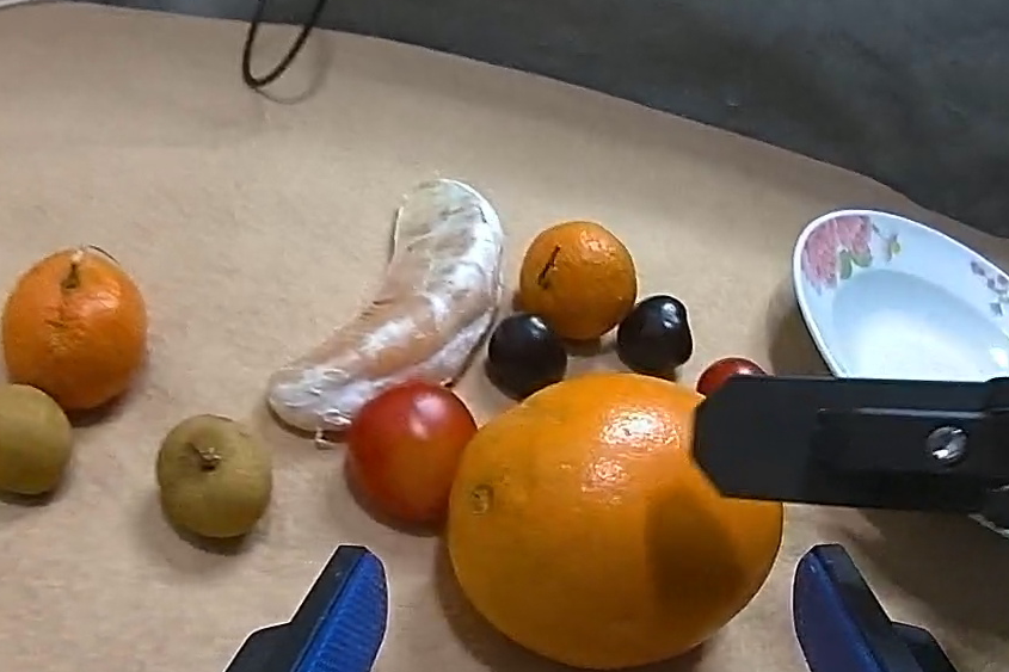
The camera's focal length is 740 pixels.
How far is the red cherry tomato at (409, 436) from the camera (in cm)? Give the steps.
Actual size ≈ 3.5 cm
Endpoints: (380, 520), (429, 381)
Size in the image = √((429 − 380)² + (520 − 381)²) = 147 px
Distance from the camera = focal length × actual size ÷ size in the image = 740 × 3.5 ÷ 147 = 17.6 cm
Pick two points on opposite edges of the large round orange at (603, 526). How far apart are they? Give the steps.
Actual size ≈ 6.2 cm
Endpoints: (515, 406), (693, 650)
Size in the image = √((693 − 515)² + (650 − 406)²) = 302 px
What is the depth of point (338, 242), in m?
0.223
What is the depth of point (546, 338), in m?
0.205
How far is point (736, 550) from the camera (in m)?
0.137
